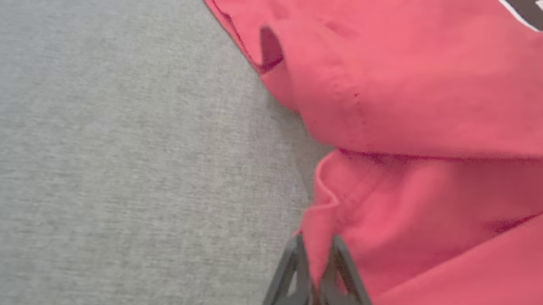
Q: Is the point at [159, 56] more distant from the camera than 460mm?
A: No
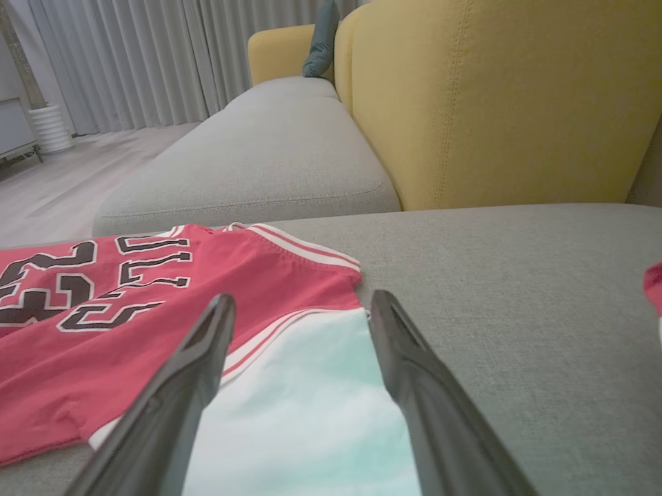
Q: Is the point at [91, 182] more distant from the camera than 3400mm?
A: No
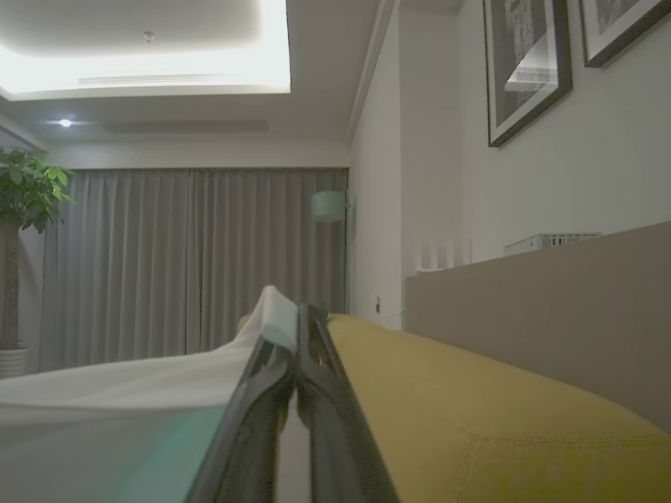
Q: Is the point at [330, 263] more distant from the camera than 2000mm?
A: Yes
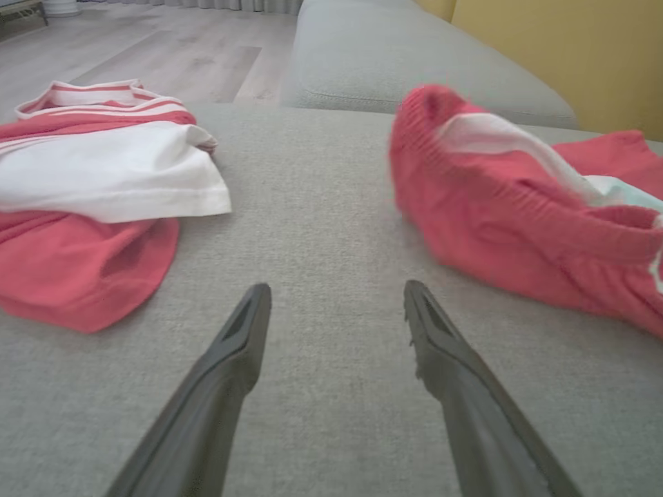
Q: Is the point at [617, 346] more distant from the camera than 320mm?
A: No
